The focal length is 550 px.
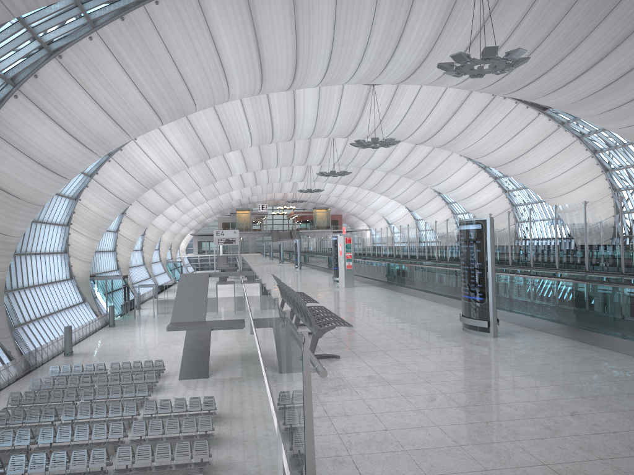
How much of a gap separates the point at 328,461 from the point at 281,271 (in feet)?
95.9

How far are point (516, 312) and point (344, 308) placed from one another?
165 inches

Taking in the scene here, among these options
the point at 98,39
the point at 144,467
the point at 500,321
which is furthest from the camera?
the point at 98,39

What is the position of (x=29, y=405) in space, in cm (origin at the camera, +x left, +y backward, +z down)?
(1227, -2342, 717)

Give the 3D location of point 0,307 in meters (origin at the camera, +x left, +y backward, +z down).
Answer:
(17.43, -30.28, 3.88)

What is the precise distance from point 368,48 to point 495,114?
21.4m

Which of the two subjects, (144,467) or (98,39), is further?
(98,39)

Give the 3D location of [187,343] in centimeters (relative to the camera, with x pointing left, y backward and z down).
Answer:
(722, -3056, 591)

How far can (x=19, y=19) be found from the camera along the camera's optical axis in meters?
20.3

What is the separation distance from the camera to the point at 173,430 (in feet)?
59.2

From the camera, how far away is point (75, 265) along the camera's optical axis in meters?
46.5

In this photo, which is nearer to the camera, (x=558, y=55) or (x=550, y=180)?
(x=558, y=55)

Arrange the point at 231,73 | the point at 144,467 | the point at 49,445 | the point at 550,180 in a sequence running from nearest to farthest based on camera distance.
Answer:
the point at 144,467 < the point at 49,445 < the point at 231,73 < the point at 550,180

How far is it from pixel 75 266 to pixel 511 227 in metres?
41.9

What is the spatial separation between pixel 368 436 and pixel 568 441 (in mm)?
1493

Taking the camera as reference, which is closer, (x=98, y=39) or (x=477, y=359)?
(x=477, y=359)

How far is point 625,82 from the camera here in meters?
32.6

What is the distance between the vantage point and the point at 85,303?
156ft

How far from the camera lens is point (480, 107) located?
154 feet

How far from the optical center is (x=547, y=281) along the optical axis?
9.00 metres

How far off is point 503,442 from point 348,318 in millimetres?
7091

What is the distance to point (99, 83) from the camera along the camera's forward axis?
86.2 feet

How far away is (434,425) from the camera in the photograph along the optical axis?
4552mm
